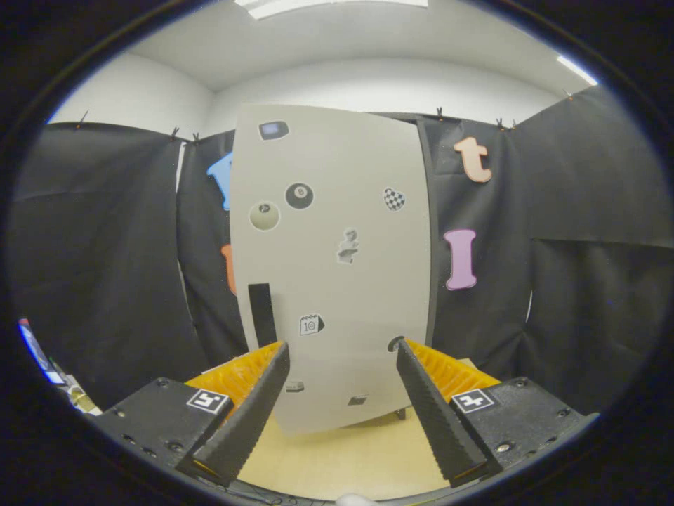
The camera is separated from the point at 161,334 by 74.5 cm.
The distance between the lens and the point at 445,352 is 93.5 cm.
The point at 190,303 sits 94.8 cm from the camera.
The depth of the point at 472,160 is 84.7 cm.
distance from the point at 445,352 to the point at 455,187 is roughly 88.5 cm
